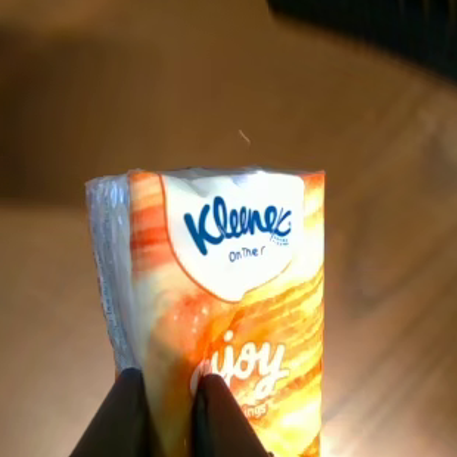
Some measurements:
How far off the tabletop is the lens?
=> 9.8 inches.
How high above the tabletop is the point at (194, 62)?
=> 0.0 inches.
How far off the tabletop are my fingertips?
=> 6.0 inches.
